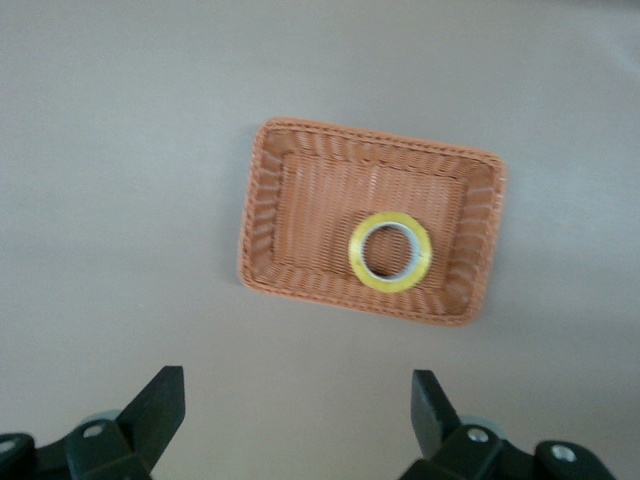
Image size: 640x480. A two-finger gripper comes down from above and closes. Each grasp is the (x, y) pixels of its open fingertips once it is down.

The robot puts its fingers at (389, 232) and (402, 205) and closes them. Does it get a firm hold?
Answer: Yes

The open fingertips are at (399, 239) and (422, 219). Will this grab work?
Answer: Yes

